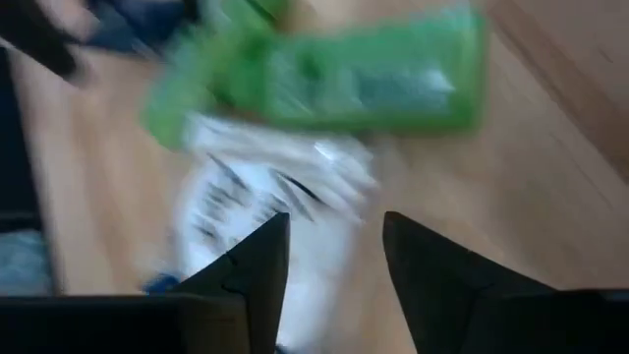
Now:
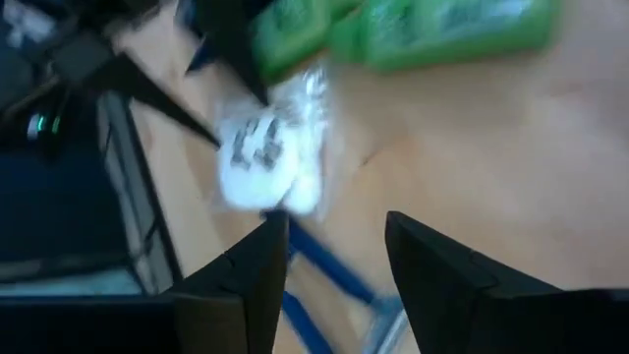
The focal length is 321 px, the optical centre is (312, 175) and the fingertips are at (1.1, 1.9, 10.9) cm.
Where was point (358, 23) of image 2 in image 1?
[260, 70]
